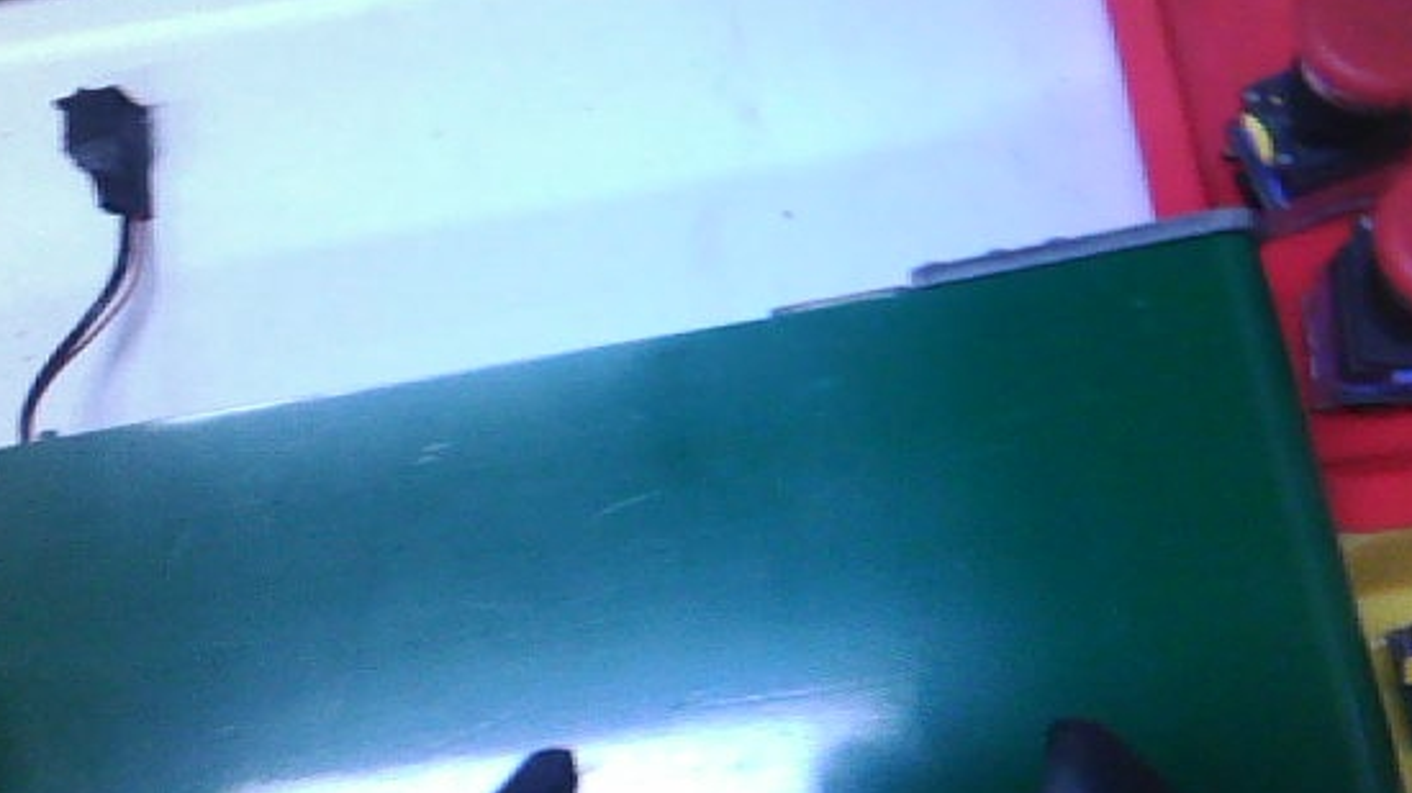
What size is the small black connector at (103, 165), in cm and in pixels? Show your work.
Physical size ≈ 3.6 cm
Edge pixels: (103, 88), (103, 209)
Size in the image = 209 - 88 = 121 px
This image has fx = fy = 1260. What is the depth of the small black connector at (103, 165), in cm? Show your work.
Depth = focal length · physical size / size in the image = 1260 · 3.6 / 121 = 37.5 cm
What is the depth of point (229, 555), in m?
0.28
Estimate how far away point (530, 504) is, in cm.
28.0
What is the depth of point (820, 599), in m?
0.27
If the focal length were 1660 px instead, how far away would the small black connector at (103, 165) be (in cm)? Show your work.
Depth = focal length · physical size / size in the image = 1660 · 3.6 / 121 = 49.4 cm
